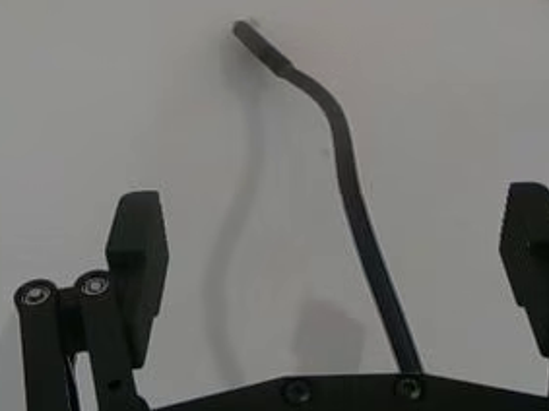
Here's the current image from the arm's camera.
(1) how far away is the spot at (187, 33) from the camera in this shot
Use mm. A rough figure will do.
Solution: About 331 millimeters
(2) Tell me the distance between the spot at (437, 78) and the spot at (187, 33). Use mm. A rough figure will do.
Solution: About 111 millimeters
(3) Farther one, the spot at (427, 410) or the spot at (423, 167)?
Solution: The spot at (423, 167)
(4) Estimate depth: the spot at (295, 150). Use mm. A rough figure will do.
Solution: About 291 millimeters
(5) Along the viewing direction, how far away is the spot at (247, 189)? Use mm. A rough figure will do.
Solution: About 287 millimeters
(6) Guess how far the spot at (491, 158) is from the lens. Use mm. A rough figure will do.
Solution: About 273 millimeters
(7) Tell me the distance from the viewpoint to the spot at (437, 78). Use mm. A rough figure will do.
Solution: About 297 millimeters
